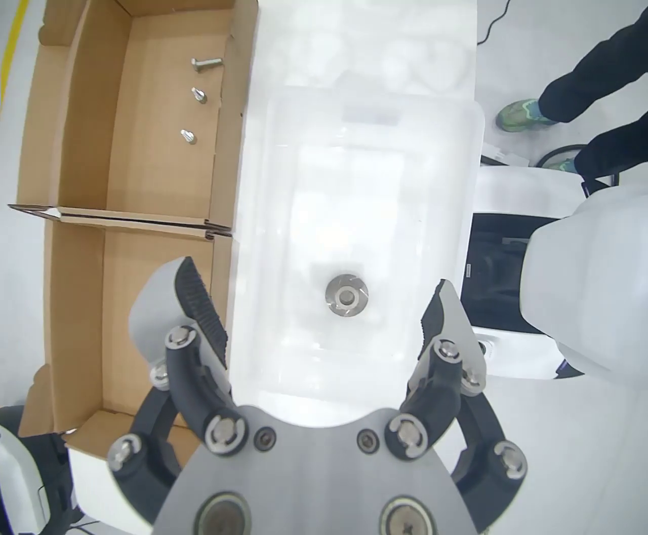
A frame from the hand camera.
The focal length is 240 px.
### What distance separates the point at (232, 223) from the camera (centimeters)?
approximately 32.6 cm

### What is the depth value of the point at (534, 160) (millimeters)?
approximately 953 mm

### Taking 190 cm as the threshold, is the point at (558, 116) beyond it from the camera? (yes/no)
no

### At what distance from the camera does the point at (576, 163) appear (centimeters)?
approximately 75.4 cm

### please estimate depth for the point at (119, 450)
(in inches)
approximately 2.5 in

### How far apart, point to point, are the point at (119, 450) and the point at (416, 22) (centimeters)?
approximately 48.1 cm

